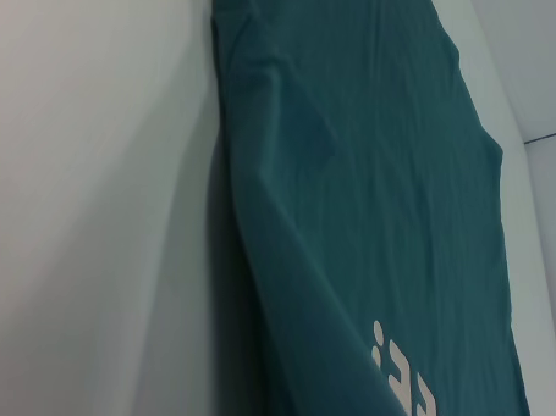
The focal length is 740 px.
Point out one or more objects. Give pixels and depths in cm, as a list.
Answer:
- shirt [363,165]: 42.2 cm

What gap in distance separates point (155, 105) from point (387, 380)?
0.197m

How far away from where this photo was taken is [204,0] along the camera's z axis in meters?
0.298

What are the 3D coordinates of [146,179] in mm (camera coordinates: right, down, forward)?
(-40, -9, 229)

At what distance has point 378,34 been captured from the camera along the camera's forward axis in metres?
0.526

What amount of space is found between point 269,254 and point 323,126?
13.9 cm

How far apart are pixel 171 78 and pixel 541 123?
3.528ft

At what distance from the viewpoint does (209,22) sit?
11.63 inches

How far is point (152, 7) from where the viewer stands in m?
0.259

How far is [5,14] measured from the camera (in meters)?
0.192

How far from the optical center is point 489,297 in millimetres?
659

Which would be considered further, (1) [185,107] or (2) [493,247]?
(2) [493,247]

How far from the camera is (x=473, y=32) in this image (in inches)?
38.98

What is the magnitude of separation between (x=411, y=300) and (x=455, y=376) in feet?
0.265

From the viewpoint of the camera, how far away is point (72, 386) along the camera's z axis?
18.0 cm

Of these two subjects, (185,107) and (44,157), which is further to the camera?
(185,107)

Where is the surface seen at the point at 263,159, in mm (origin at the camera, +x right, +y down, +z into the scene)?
(-5, -18, 277)
